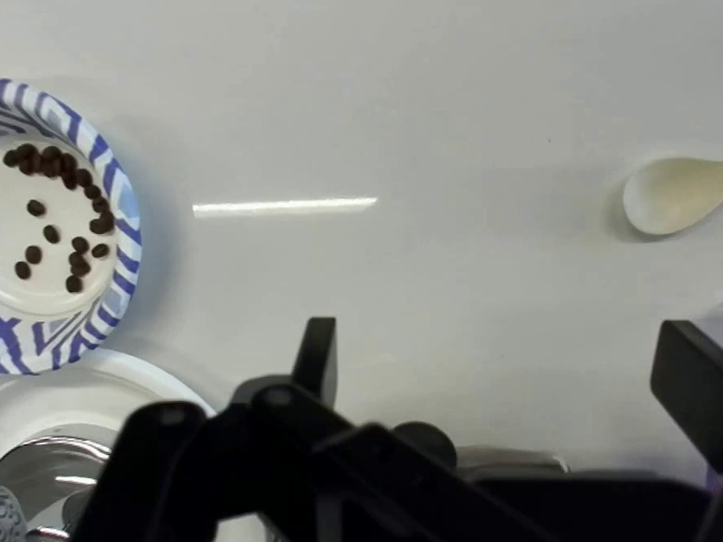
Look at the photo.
Depth estimate for the point at (522, 78), please.
(A) 17.2 centimetres
(B) 47.9 centimetres
(C) 28.7 centimetres
(D) 79.9 centimetres

C

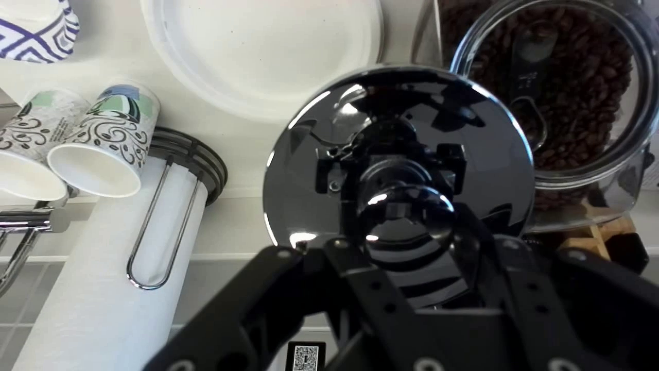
Depth estimate for the point at (314, 112), please.
(A) 9.2 centimetres
(B) 18.6 centimetres
(C) 76.4 centimetres
(D) 37.7 centimetres

B

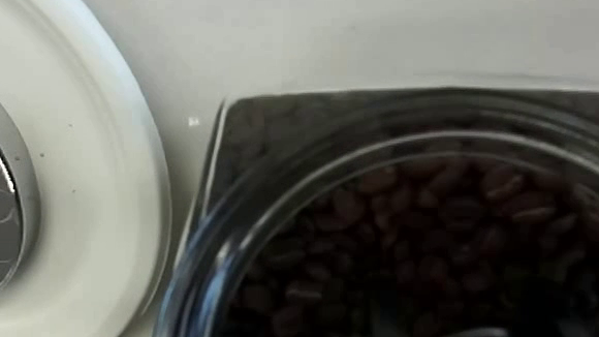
Depth estimate for the point at (81, 190), please.
(A) 15.6 centimetres
(B) 3.9 centimetres
(C) 7.8 centimetres
(D) 31.4 centimetres

D

